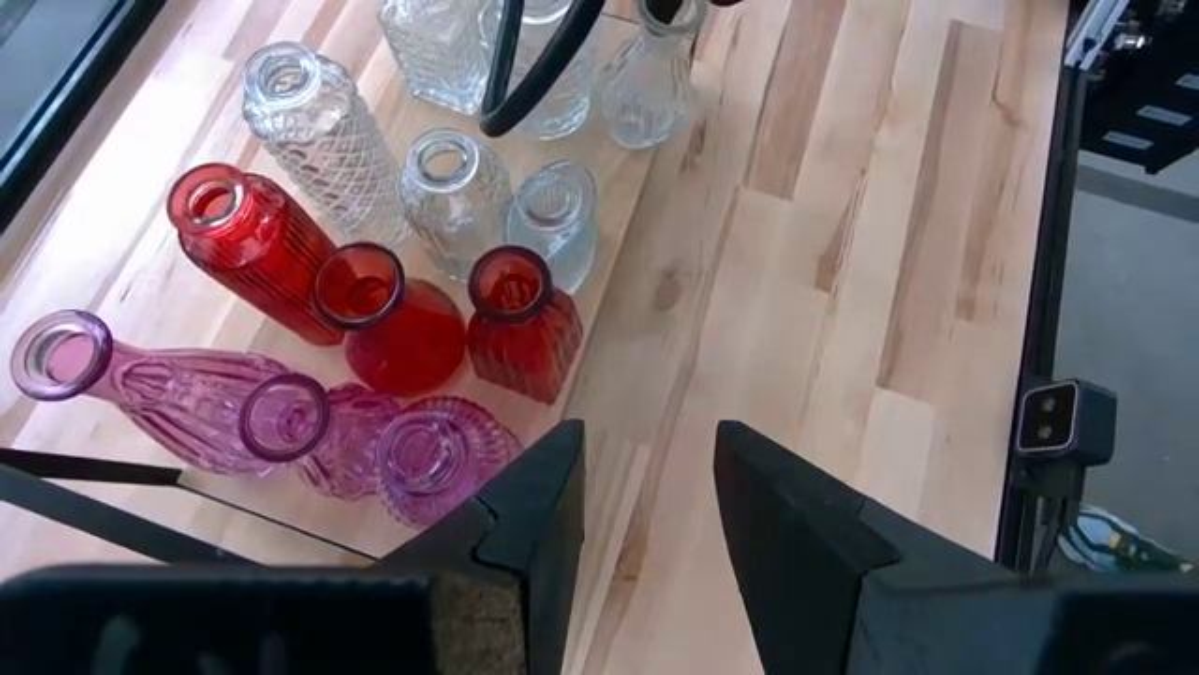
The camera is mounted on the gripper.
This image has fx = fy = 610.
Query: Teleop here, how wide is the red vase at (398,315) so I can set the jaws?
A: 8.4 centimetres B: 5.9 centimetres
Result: B
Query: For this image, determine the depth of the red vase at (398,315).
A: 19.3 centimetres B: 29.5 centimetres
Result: B
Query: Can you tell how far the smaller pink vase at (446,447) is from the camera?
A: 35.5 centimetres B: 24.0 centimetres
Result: B
